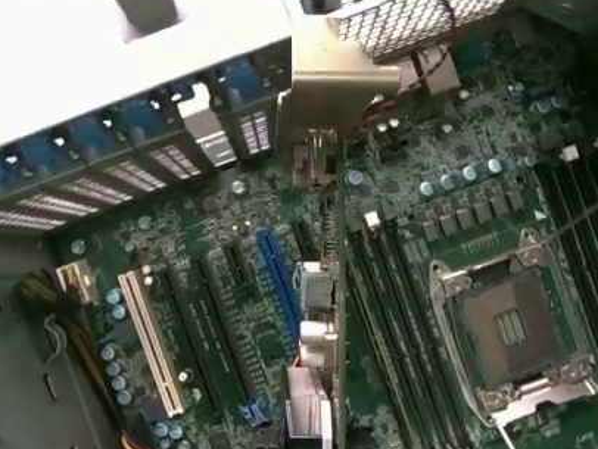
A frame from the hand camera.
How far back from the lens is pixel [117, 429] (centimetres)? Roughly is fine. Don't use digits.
thirty-three centimetres
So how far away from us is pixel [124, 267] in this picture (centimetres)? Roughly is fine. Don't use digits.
thirty-four centimetres
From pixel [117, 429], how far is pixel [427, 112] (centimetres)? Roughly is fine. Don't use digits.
twenty-six centimetres
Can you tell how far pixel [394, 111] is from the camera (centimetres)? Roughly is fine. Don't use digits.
thirty-four centimetres
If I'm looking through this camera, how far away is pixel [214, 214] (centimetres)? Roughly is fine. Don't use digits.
thirty-four centimetres
